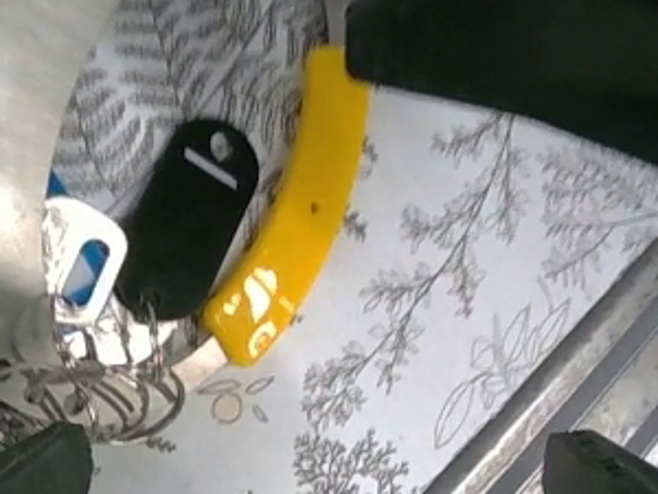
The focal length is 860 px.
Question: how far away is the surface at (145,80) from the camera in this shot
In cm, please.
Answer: It's roughly 18.9 centimetres from the lens.

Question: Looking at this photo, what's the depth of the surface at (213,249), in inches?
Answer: 7.6 inches, roughly.

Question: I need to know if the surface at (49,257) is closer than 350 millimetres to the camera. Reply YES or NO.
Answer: YES

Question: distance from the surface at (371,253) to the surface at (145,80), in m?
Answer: Estimated: 0.069 metres.

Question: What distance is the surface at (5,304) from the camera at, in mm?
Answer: Around 169 millimetres.

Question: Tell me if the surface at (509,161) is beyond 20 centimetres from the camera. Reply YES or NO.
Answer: YES

